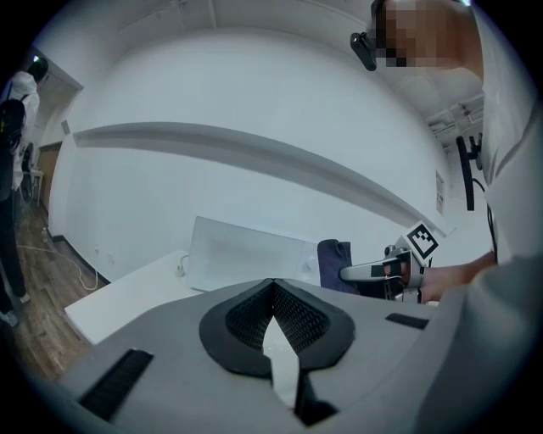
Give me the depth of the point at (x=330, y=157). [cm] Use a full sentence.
From where the picture was taken, the point at (x=330, y=157) is about 70.3cm away.
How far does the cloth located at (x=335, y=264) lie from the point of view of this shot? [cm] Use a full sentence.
Along the camera's viewing axis, the cloth located at (x=335, y=264) is 21.9cm out.
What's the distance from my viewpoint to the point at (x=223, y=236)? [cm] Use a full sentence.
The distance between the lens and the point at (x=223, y=236) is 37.7cm.
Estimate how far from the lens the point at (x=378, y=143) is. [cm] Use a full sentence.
The distance between the camera and the point at (x=378, y=143) comes out to 76.9cm.
